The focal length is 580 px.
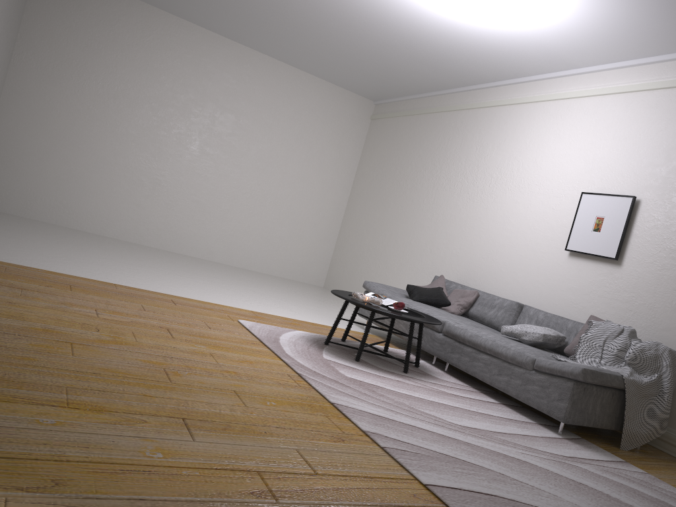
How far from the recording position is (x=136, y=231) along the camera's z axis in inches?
327

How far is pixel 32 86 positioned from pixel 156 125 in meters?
1.56

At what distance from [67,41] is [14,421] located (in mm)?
7057

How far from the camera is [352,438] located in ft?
8.88

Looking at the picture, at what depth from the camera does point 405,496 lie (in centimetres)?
223

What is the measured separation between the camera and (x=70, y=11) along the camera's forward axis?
7.53 meters

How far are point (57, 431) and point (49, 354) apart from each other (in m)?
0.84

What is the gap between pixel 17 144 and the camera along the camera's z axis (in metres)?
7.48

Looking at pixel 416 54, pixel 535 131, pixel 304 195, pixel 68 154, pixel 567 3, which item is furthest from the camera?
pixel 304 195

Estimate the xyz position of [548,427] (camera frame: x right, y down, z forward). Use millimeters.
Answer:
(1289, 1195, 4032)

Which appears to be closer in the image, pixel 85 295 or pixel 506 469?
pixel 506 469

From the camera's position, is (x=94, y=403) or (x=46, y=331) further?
(x=46, y=331)

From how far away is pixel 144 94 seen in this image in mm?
8092

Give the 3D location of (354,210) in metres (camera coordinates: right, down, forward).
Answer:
(-0.11, -0.71, 9.51)

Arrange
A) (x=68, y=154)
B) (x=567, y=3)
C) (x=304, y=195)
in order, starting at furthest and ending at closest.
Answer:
(x=304, y=195) > (x=68, y=154) > (x=567, y=3)

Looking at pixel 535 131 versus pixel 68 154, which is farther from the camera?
pixel 68 154

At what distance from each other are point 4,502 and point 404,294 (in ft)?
16.7

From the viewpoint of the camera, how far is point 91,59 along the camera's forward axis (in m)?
7.73

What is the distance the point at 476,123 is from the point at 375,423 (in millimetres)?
5167

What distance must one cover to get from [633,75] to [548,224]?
1.57 metres

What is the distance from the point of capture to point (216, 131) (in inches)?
340

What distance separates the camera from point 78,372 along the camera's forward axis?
8.33 feet

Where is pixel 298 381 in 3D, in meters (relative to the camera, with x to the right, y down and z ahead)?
(-0.37, 0.74, 3.43)
